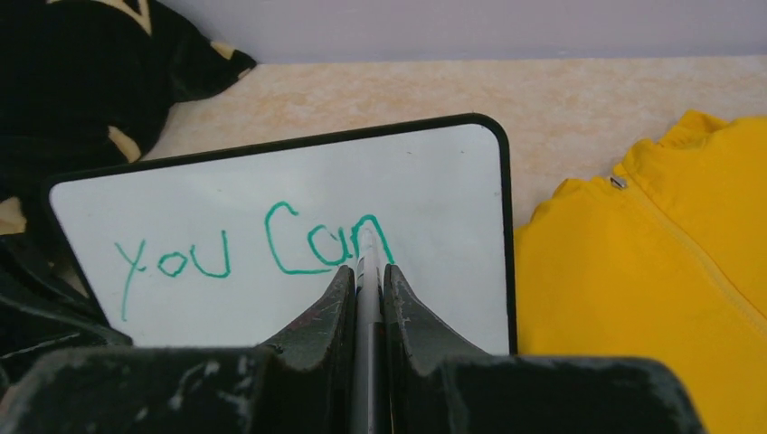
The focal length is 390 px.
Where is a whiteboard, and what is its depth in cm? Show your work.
Location: (209, 237)
Endpoints: (71, 249), (511, 233)
Size in the image = sqrt((511 - 71)**2 + (249 - 233)**2) = 440 px
Actual size ~ 29.9 cm
Depth = focal length * actual size / size in the image = 390 * 29.9 / 440 = 26.5 cm
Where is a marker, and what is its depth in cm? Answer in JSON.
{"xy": [376, 393], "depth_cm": 8.4}
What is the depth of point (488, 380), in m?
0.033
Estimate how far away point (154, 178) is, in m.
0.243
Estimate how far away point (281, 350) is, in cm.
7.0
